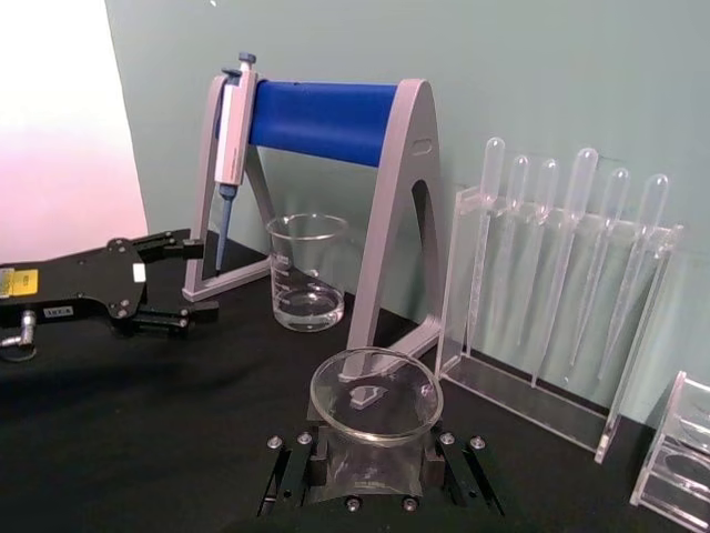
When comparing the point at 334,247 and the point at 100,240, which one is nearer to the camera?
the point at 334,247

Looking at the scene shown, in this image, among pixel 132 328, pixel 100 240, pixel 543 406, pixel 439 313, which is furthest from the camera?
pixel 100 240

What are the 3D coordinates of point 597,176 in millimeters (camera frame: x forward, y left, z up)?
(347, -196, 73)

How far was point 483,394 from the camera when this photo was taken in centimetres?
40.5

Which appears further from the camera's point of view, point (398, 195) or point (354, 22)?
point (354, 22)

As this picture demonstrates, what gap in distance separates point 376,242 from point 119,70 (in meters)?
0.828

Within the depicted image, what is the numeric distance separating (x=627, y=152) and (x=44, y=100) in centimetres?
97.3

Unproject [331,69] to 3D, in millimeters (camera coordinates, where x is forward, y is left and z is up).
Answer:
(510, 25, 231)

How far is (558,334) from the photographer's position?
1.329 feet

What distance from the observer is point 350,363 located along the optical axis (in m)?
0.164

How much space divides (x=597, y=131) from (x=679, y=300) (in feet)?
0.476

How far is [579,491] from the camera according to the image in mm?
313

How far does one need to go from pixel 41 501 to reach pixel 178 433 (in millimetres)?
95

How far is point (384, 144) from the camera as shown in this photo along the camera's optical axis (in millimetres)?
353

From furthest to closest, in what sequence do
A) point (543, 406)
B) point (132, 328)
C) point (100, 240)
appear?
point (100, 240) > point (543, 406) > point (132, 328)

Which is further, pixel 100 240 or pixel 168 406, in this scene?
pixel 100 240

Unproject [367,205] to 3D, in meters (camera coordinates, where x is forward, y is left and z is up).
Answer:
(0.534, -0.019, 0.074)

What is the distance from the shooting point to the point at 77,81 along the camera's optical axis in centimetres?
85.6

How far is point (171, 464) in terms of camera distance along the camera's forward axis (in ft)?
1.073

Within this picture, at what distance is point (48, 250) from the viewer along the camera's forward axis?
92.0 cm

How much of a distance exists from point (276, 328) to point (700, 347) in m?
0.396

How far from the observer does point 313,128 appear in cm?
41.4

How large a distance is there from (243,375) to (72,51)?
0.793m
